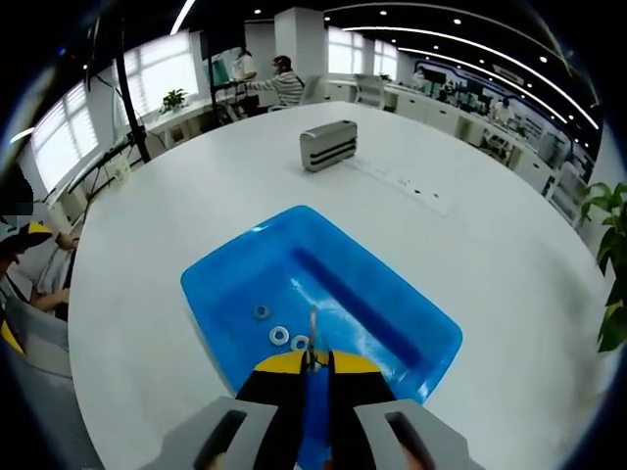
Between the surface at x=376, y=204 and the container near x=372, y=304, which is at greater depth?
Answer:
surface at x=376, y=204
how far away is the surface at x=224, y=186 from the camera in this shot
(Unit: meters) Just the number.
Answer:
0.299
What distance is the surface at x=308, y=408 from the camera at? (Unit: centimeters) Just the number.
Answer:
11.2
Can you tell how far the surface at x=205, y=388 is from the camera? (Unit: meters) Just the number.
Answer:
0.120
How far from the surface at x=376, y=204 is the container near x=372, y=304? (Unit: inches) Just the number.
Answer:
5.9
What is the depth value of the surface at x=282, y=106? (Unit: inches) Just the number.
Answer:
64.7
